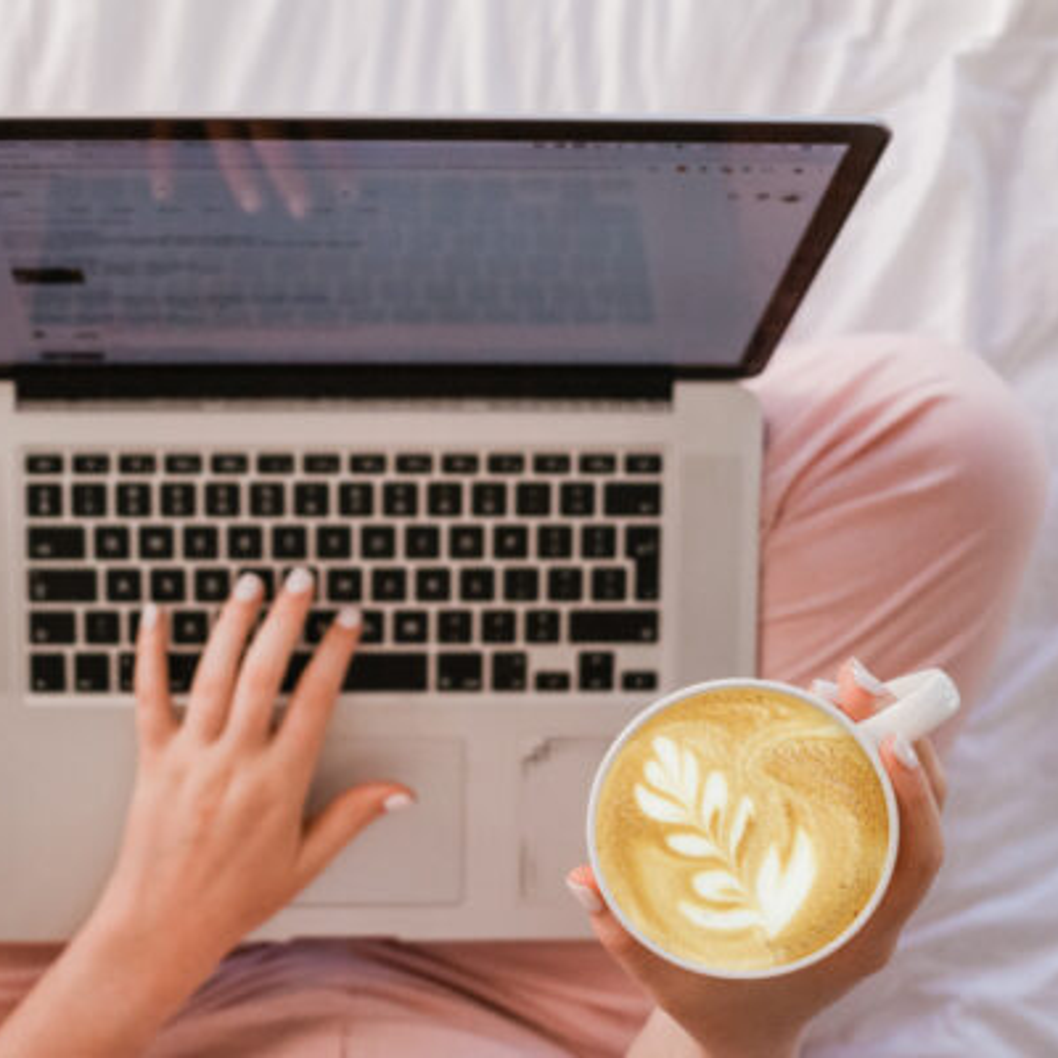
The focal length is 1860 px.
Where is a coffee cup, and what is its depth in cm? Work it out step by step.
Location: (752, 821)
Endpoints: (609, 905), (958, 699)
Apparent size = √((958 - 609)² + (905 - 699)²) = 405 px
Real size ≈ 12.8 cm
Distance = focal length · real size / apparent size = 1860 · 12.8 / 405 = 58.8 cm
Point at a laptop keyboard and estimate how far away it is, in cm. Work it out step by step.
Location: (366, 546)
Endpoints: (27, 551), (657, 572)
Apparent size = √((657 - 27)² + (572 - 551)²) = 630 px
Real size ≈ 25.9 cm
Distance = focal length · real size / apparent size = 1860 · 25.9 / 630 = 76.5 cm
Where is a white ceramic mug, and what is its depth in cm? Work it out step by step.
Location: (871, 733)
Endpoints: (604, 897), (956, 691)
Apparent size = √((956 - 604)² + (897 - 691)²) = 408 px
Real size ≈ 12.8 cm
Distance = focal length · real size / apparent size = 1860 · 12.8 / 408 = 58.4 cm
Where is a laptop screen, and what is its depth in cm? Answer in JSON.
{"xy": [342, 242], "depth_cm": 70.7}
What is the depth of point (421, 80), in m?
0.870
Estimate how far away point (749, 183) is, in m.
0.677
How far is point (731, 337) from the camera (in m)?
0.751
